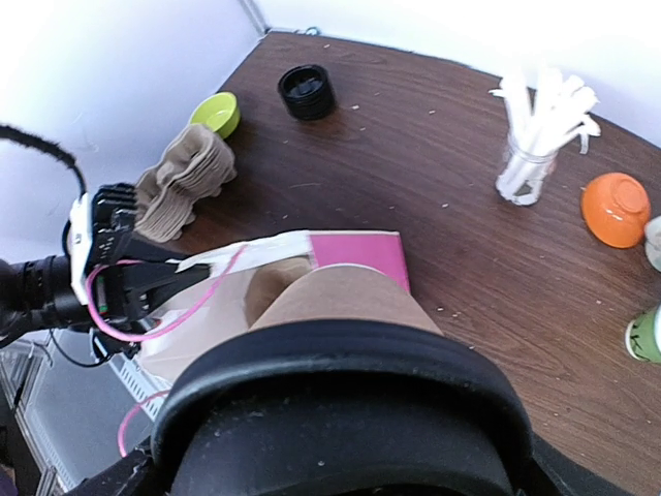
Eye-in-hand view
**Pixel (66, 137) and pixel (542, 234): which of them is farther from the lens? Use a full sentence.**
Between pixel (66, 137) and pixel (542, 234), the more distant from the lens is pixel (66, 137).

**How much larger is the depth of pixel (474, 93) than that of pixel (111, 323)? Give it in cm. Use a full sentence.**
From the camera, pixel (474, 93) is more distant than pixel (111, 323) by 33.4 cm.

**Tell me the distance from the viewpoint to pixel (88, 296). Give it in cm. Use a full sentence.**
From the viewpoint of this photo, pixel (88, 296) is 19.6 cm away.

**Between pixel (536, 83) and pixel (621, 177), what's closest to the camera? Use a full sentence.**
Measured from the camera, the closer of pixel (536, 83) and pixel (621, 177) is pixel (621, 177).

